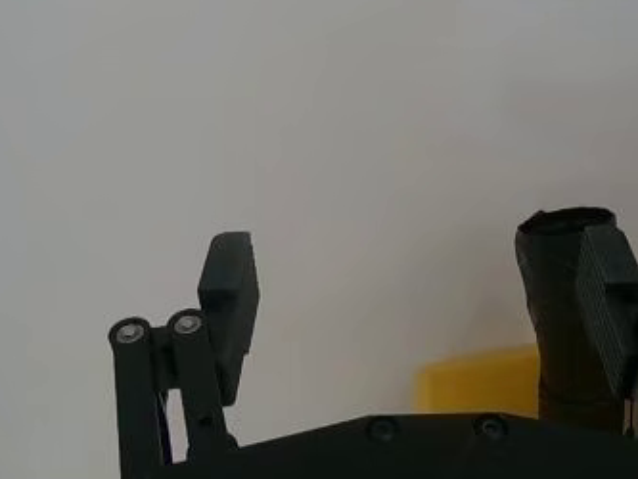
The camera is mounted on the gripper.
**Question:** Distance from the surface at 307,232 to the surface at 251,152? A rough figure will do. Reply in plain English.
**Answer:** Looks like 54 millimetres.

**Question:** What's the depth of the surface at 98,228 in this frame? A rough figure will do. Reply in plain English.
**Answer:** The depth is 429 millimetres.

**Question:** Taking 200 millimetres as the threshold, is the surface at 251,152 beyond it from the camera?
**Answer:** yes

